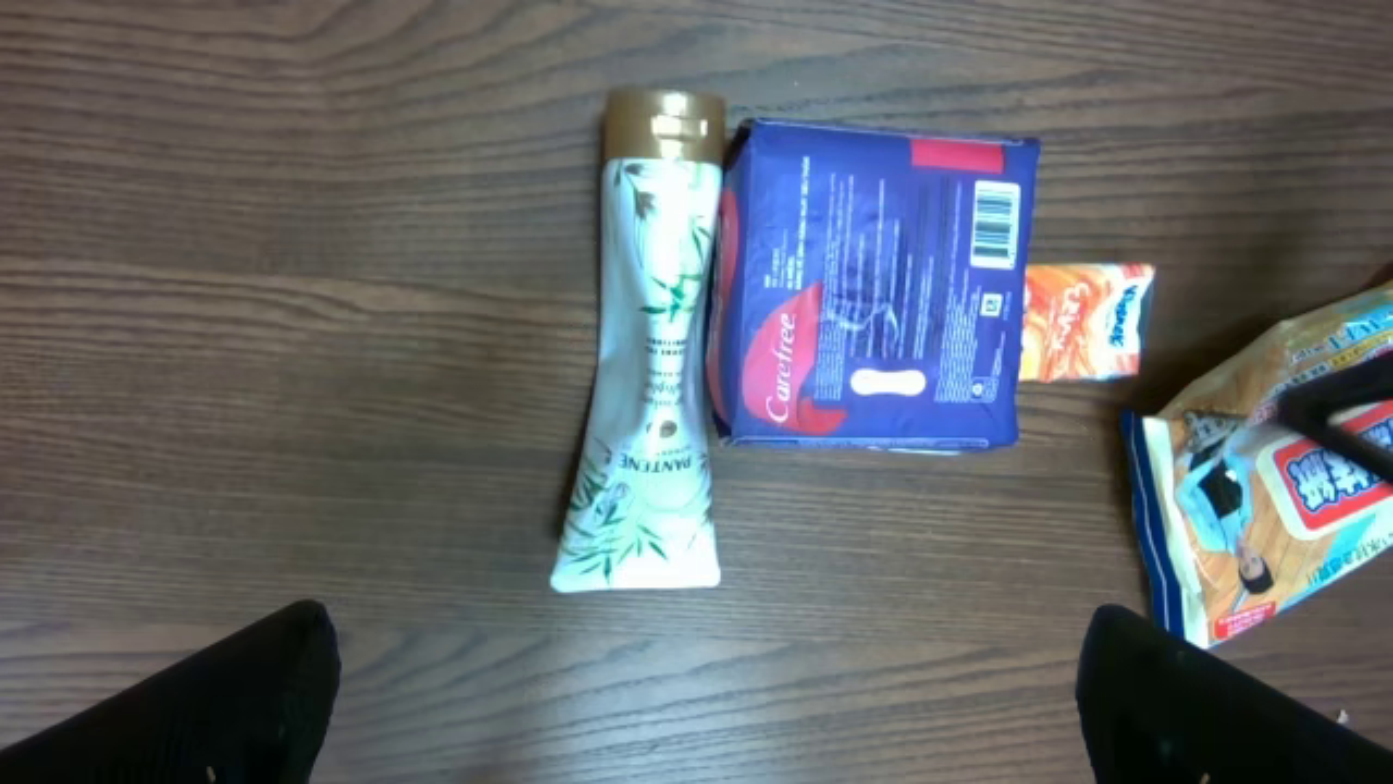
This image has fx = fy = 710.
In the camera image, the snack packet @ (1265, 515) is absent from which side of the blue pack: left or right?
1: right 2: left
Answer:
2
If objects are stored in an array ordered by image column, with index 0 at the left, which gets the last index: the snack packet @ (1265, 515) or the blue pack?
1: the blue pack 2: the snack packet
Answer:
2
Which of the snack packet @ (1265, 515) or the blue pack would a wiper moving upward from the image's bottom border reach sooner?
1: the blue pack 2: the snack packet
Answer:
2
